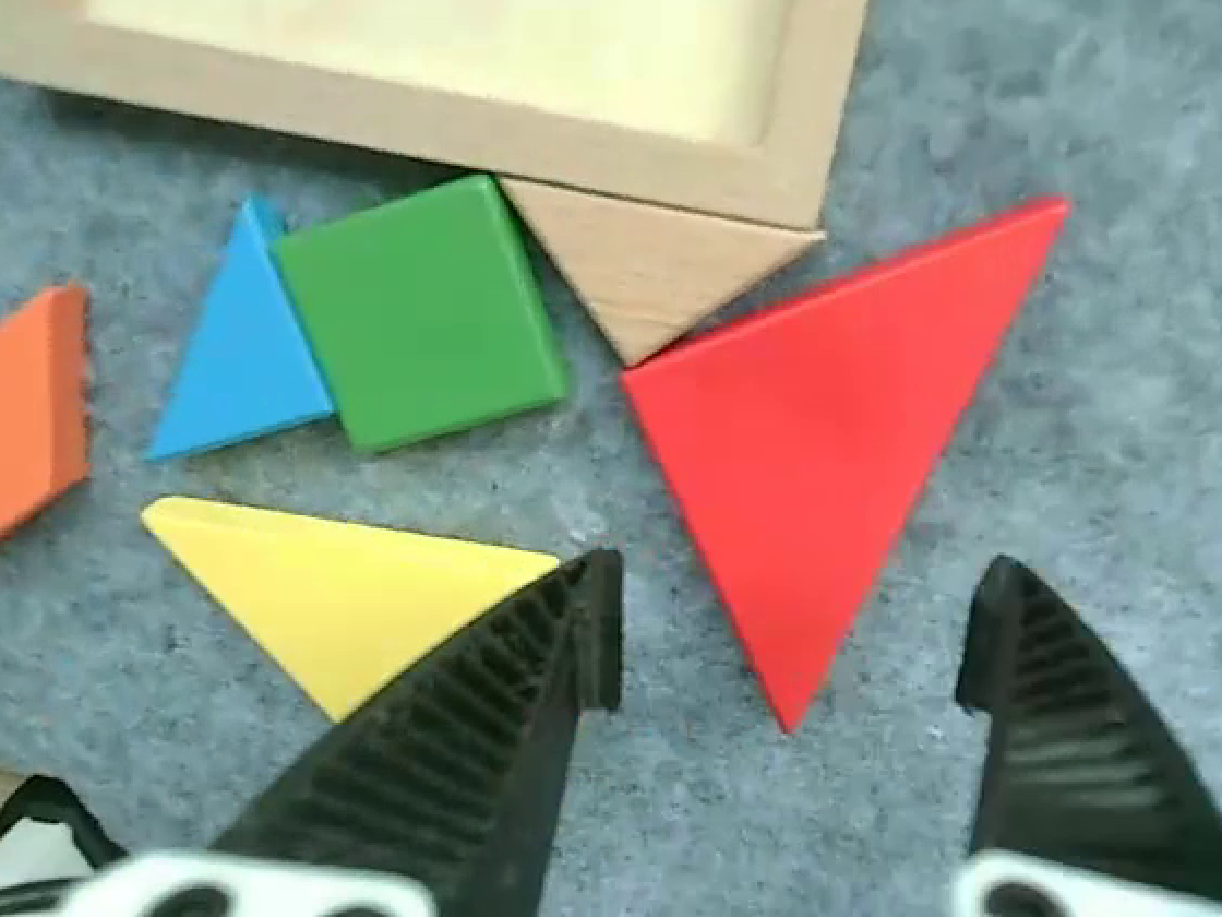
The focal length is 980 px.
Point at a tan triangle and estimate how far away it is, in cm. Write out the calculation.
Position in the image: (660, 260)
Edges: (636, 360), (662, 207)
Apparent size = √((662 - 636)² + (360 - 207)²) = 155 px
True size ≈ 2.3 cm
Distance from the camera = focal length × true size / apparent size = 980 × 2.3 / 155 = 14.5 cm
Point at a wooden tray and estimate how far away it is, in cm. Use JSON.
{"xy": [821, 44], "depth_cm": 12.8}
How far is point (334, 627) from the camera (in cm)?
16.0
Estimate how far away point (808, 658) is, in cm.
15.7
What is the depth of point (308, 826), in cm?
8.1
